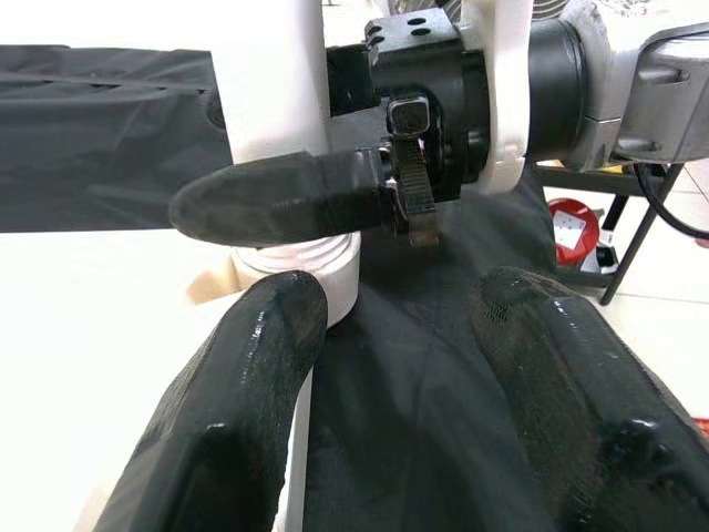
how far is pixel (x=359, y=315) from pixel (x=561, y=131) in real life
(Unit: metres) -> 0.118 metres
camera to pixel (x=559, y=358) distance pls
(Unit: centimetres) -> 6.4 centimetres
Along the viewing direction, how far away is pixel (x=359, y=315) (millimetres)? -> 215 millimetres
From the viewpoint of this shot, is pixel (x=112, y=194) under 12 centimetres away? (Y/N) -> N
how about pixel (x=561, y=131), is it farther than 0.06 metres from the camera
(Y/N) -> Y
